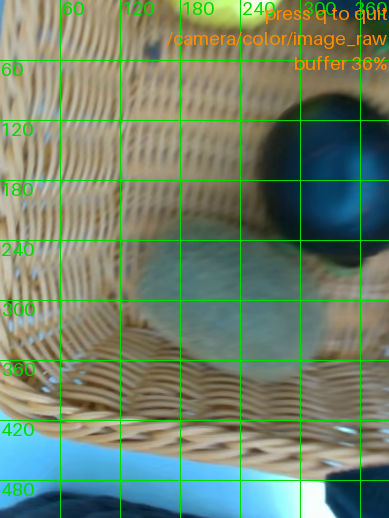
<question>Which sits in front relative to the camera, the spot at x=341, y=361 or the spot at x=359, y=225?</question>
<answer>The spot at x=359, y=225.</answer>
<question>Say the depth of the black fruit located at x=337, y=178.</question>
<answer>19.9 centimeters.</answer>
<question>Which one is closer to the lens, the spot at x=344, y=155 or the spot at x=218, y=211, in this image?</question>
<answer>The spot at x=344, y=155.</answer>
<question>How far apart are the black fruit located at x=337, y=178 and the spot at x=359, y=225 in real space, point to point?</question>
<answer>1.9 centimeters.</answer>
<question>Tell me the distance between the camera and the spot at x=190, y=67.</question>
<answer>27.6 centimeters.</answer>
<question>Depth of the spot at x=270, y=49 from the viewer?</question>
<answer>27.2 centimeters.</answer>
